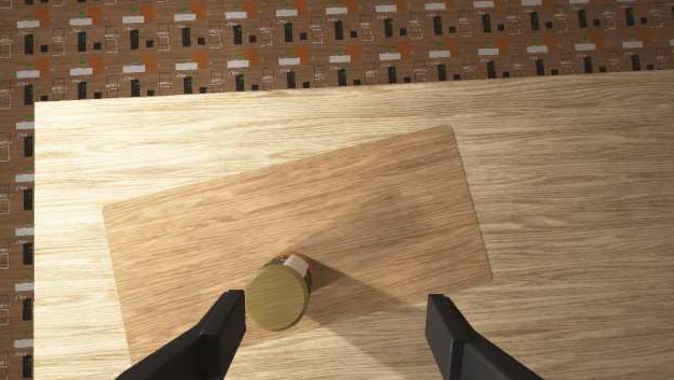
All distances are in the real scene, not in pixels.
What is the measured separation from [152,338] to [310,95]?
395 millimetres

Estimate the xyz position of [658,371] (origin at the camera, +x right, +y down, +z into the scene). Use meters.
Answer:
(0.447, 0.253, 0.448)

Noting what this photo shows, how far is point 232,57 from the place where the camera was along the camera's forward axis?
1103 millimetres

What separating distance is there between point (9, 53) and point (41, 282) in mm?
1121

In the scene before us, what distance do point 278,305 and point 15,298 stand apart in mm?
1218

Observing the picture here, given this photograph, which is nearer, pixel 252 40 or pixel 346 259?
pixel 346 259

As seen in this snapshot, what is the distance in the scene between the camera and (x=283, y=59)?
3.634 ft

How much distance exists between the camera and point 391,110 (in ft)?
1.52

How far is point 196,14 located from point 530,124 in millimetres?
1123

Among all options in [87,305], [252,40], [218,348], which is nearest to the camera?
[218,348]

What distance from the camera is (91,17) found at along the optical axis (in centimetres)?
110.0

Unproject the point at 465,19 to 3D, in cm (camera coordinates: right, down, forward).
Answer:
(45.7, -60.0, 113.6)

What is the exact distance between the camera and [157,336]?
1.419 ft

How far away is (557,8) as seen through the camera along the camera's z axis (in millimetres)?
1148

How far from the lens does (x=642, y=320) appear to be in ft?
1.49

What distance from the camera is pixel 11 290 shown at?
1030 mm
